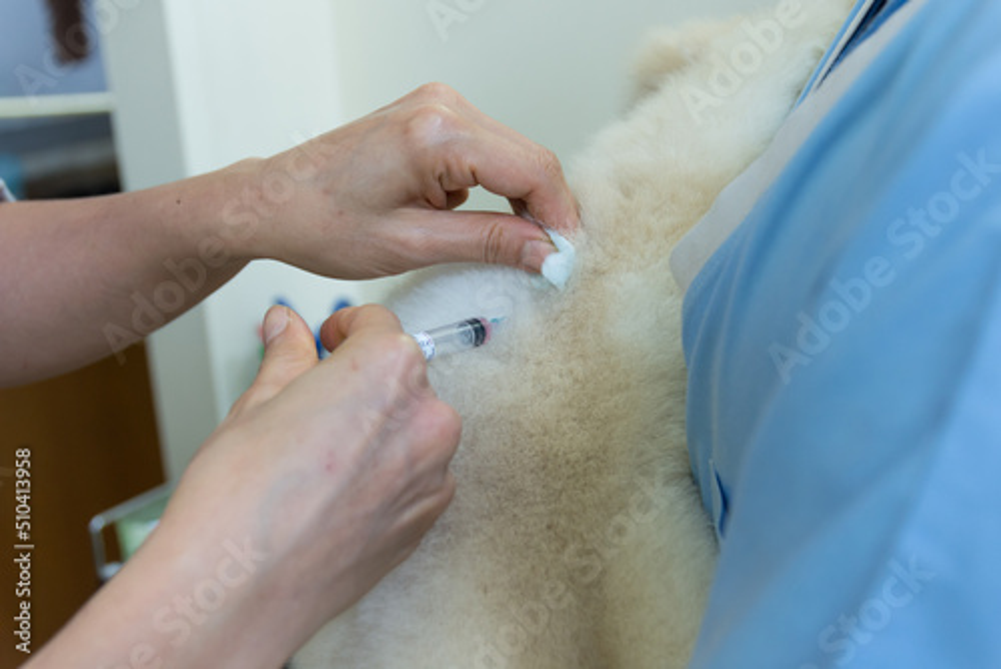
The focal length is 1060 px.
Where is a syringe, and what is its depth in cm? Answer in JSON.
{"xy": [455, 337], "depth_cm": 45.8}
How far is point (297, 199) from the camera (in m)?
0.51
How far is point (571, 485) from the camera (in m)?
0.43
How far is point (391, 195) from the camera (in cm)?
49.2
